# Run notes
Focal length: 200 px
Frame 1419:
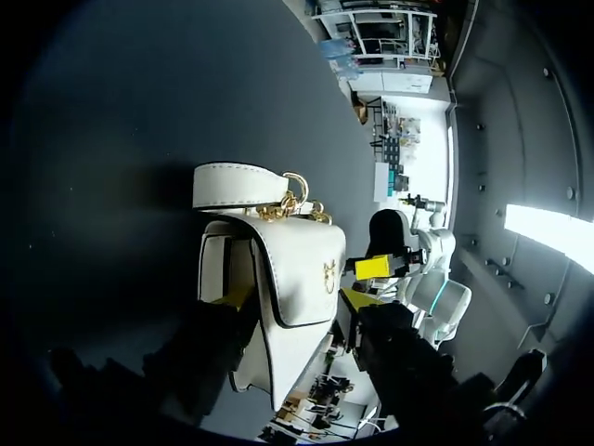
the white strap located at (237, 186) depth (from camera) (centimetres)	9.3
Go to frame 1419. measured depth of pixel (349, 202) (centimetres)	53.4
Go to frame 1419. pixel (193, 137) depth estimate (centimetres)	10.2
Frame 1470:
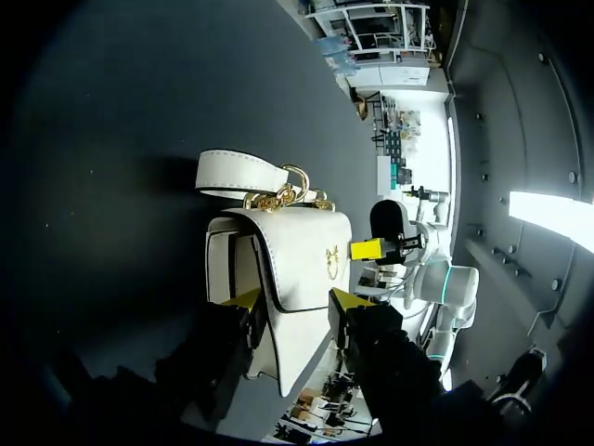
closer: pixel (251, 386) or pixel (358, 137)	pixel (251, 386)
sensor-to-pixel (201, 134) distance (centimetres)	11.2
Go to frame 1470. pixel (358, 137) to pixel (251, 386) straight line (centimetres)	71.2
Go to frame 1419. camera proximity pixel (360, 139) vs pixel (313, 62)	pixel (313, 62)
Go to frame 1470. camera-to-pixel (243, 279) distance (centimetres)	13.3
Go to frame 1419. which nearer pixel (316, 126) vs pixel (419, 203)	pixel (316, 126)
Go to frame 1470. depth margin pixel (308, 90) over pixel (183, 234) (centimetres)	13.8
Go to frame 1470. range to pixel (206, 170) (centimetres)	8.8
